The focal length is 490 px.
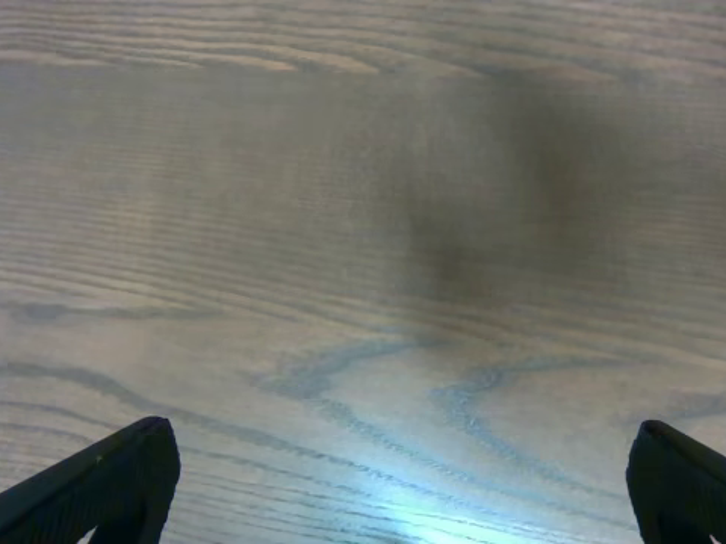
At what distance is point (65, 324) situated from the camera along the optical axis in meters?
0.349

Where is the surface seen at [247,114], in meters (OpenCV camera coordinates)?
(-0.082, -0.113, 0.357)

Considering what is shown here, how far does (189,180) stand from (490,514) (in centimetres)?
29.0

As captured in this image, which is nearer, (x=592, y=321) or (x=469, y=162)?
(x=592, y=321)

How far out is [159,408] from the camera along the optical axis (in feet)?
1.054

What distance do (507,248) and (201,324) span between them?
202 millimetres

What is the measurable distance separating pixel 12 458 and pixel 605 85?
1.502 feet

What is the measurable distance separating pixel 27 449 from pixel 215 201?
202 millimetres

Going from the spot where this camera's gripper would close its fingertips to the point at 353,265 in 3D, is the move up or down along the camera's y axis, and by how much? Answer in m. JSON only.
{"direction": "up", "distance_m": 0.038}

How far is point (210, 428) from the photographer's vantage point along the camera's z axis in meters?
0.311

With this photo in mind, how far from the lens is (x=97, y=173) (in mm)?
372

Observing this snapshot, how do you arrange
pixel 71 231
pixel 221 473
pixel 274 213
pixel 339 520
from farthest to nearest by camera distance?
pixel 71 231 > pixel 274 213 > pixel 221 473 > pixel 339 520

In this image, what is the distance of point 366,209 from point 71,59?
0.901 feet

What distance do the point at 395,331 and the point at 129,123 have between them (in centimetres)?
25.4

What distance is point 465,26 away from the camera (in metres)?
0.337

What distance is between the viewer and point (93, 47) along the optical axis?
0.398 m

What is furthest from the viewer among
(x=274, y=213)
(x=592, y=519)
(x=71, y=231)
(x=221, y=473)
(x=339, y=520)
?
(x=71, y=231)

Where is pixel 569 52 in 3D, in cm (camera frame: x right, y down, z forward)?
(13.8, -14.7, 31.8)

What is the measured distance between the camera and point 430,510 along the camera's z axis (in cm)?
27.4

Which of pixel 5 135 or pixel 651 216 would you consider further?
pixel 5 135

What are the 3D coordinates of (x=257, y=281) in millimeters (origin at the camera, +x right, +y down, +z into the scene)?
(-68, 6, 326)

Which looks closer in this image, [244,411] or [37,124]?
[244,411]

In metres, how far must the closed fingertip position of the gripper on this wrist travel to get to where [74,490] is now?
0.052

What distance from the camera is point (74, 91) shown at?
39.2cm

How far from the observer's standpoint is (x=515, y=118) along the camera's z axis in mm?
315

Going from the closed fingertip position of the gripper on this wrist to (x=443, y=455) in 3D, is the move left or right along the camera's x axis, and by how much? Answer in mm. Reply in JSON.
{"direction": "right", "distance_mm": 41}

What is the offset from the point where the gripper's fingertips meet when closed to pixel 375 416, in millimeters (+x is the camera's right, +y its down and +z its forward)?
(2, 52, 197)
